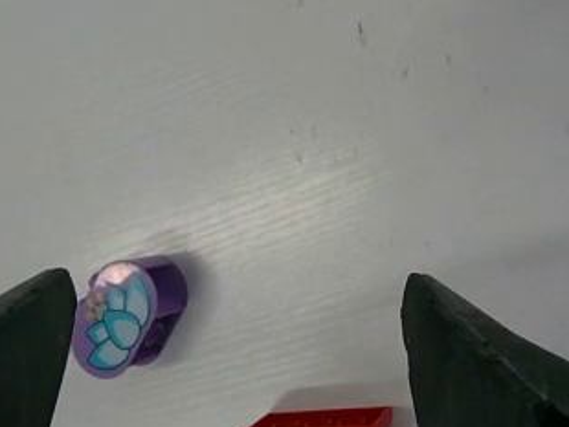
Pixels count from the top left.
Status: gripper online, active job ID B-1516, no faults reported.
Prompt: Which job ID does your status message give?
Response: The active job ID is B-1516.

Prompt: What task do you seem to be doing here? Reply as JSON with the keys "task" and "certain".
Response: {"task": "possibly picking up small toy pieces from a white surface", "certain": false}

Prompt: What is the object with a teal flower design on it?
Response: A purple rounded toy brick

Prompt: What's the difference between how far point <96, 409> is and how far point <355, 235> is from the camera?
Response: about 5.5 cm

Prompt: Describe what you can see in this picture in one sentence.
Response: Two dark gripper fingers are open above a scuffed white surface, with a small purple toy piece decorated with a blue-green flower at the lower left and part of a red object at the bottom edge.

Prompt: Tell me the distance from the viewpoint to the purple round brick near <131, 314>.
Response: about 35.1 cm

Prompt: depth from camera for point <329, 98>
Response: about 34.5 cm

